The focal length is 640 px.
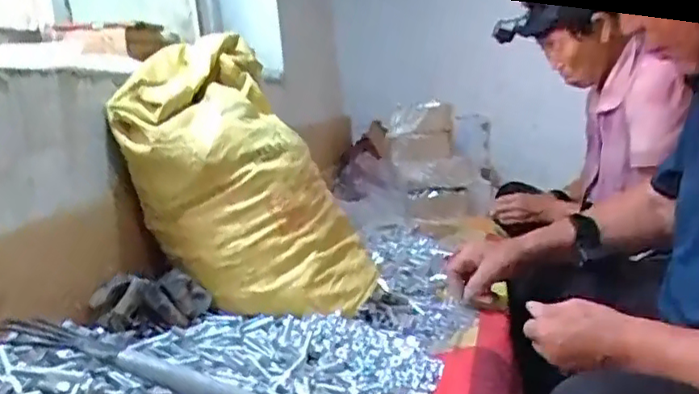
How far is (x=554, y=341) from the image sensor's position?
753mm

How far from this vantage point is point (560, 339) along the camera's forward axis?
0.74 meters

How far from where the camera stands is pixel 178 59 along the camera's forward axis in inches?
42.77

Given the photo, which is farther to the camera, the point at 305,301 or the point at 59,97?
the point at 305,301

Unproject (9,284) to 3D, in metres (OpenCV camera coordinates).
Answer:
(-0.366, 0.094, 0.685)

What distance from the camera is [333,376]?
773 millimetres

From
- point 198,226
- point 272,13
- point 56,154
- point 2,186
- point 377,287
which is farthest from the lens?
point 272,13

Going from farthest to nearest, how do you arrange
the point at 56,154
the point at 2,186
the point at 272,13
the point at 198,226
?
1. the point at 272,13
2. the point at 198,226
3. the point at 56,154
4. the point at 2,186

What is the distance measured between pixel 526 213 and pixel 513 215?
3.7 centimetres

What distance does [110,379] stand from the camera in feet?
2.06

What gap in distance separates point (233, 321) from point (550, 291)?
0.53 meters

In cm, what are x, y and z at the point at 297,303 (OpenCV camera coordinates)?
(-7.4, 15.1, 90.0)

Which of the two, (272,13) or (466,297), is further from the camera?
(272,13)

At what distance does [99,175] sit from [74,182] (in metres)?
0.06

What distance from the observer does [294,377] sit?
2.402ft

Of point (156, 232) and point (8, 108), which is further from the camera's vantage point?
point (156, 232)

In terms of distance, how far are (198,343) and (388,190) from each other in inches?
68.70

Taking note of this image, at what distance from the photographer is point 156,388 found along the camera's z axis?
23.63 inches

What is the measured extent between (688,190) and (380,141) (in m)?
1.91

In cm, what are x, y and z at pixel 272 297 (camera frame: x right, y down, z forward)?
(-11.0, 14.3, 90.8)

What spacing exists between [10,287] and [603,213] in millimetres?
880

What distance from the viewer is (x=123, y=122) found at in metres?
0.88

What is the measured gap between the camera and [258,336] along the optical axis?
2.751 ft
